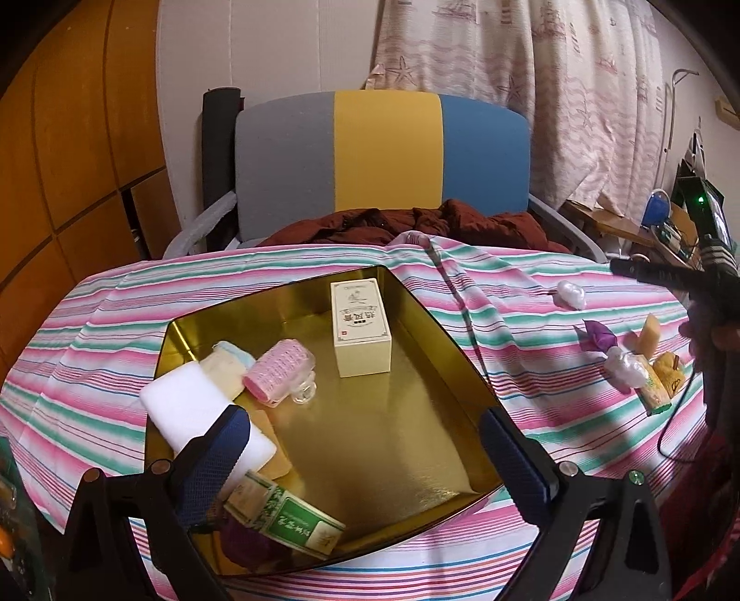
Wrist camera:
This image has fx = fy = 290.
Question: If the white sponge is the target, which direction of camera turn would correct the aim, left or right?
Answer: left

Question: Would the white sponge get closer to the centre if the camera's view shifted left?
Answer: yes

